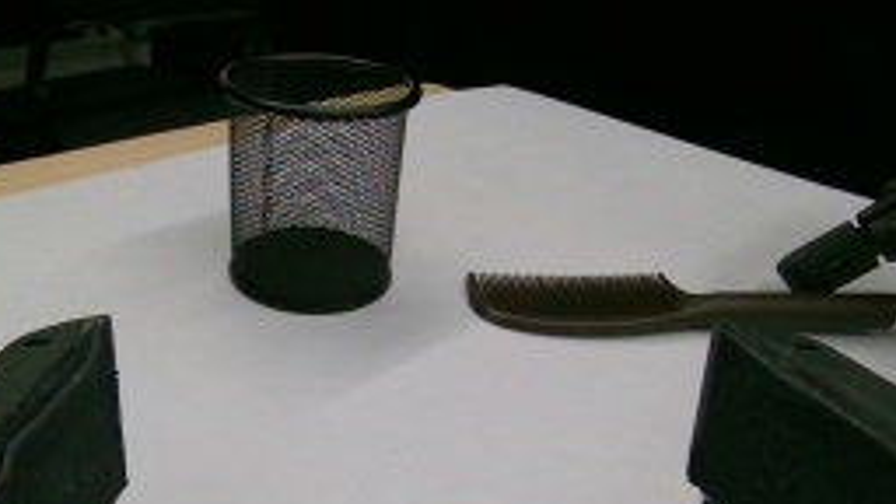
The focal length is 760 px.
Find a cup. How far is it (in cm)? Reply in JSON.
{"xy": [316, 117], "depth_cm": 30.4}
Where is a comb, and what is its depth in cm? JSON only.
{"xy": [631, 302], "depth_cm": 37.4}
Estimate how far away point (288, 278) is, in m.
0.353
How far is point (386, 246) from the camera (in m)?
0.365
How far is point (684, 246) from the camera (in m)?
0.460
